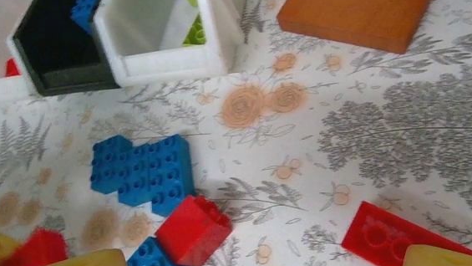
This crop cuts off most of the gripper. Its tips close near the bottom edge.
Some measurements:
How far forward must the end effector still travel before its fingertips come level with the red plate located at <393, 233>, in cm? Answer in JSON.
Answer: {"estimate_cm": 7.7}
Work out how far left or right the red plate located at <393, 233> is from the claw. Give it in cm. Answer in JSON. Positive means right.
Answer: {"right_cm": 7.5}
